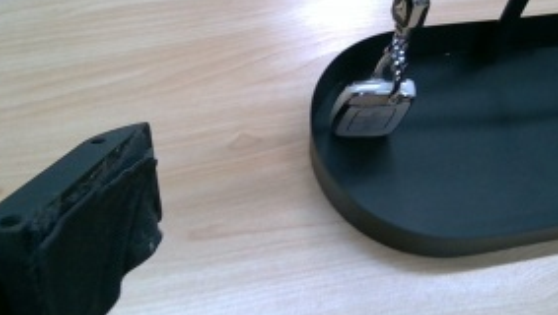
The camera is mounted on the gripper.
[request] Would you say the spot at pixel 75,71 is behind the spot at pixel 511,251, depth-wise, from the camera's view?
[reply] yes
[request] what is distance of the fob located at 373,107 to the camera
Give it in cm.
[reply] roughly 22.4cm
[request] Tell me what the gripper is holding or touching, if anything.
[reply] The visible part of the gripper isn't holding or touching anything.
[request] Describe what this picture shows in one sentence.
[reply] A silver keychain with a squarish metal fob hangs from a chain in a black round-ended tray on a light wood-grain surface, with a dark gripper part at the left edge.
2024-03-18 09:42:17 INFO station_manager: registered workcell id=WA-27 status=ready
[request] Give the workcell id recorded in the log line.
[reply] WA-27
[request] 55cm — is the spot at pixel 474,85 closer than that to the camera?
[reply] yes
